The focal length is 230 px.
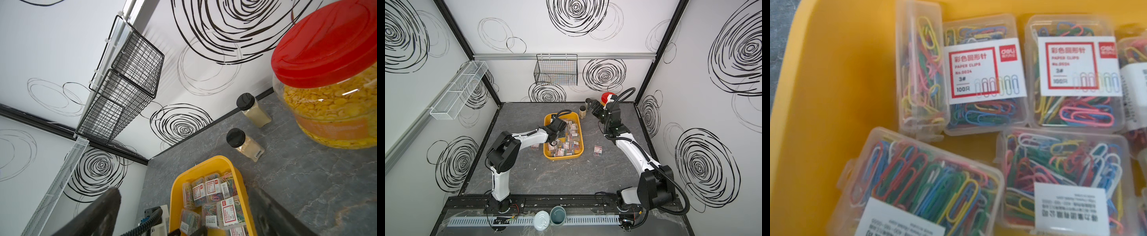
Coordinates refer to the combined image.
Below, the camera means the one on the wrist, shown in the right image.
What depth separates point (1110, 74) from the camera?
134 millimetres

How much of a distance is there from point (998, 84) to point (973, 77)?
15mm

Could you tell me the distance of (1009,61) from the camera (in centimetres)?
13.8

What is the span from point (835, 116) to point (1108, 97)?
0.15 metres

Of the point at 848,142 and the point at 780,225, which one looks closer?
the point at 780,225

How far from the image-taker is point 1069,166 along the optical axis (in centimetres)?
12.2

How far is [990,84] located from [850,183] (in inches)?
3.50

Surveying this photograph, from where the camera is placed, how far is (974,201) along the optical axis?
0.326 feet

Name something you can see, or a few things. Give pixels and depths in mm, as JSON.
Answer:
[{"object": "storage box", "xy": [844, 54], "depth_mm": 120}]

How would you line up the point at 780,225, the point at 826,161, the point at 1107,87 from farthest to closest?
1. the point at 1107,87
2. the point at 826,161
3. the point at 780,225

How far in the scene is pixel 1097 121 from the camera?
12.9 cm

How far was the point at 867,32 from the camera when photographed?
130 millimetres

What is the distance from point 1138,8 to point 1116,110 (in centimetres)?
6.7

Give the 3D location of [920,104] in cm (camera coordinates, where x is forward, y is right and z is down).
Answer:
(11.3, -1.9, -0.6)

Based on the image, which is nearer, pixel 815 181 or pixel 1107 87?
pixel 815 181

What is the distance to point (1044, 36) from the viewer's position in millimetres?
141

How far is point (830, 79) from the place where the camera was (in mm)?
111

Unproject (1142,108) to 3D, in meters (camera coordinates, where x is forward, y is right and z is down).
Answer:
(0.129, 0.103, -0.005)
